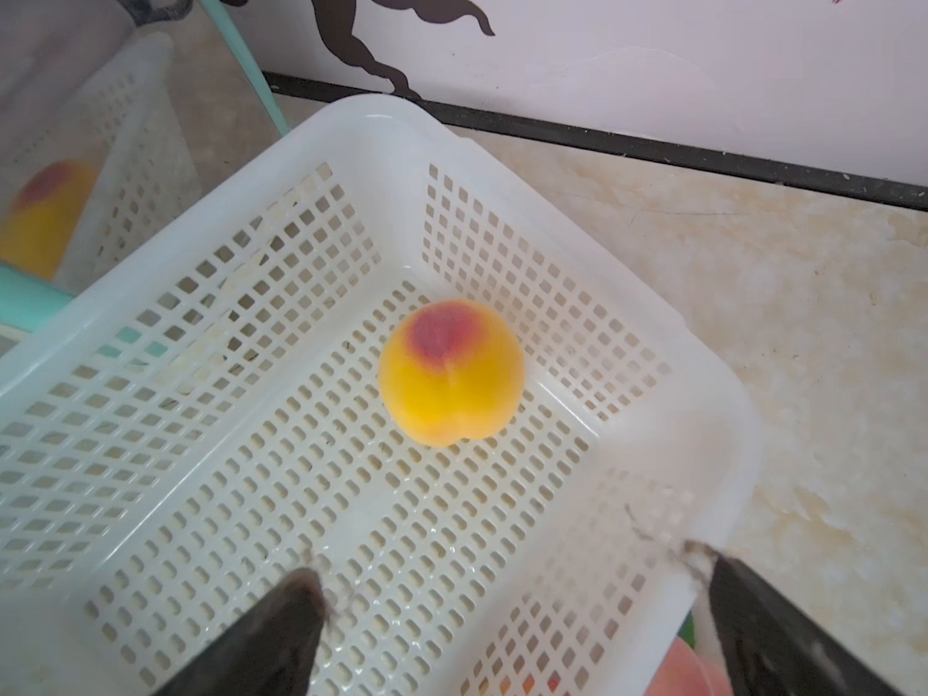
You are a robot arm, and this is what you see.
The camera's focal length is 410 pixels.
Lateral offset direction of the yellow peach at (x=453, y=360) relative to the TCP: left or right?
[A] left
[B] right
=> A
Lateral offset direction of the white basket at (x=176, y=451) relative to the TCP: left or right?
[A] left
[B] right
=> A
Along the approach direction, how far must the gripper still advance to reach the yellow peach at (x=453, y=360)?
[A] 4.8 inches
[B] 7.8 inches
=> A
